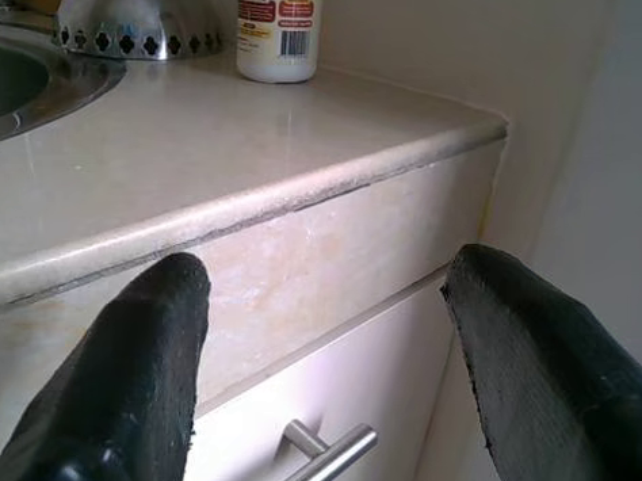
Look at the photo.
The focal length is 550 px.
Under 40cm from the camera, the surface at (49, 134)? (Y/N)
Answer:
Y.
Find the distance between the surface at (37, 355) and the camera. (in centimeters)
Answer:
14.0cm.
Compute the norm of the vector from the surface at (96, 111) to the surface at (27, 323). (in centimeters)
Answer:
13.5cm.
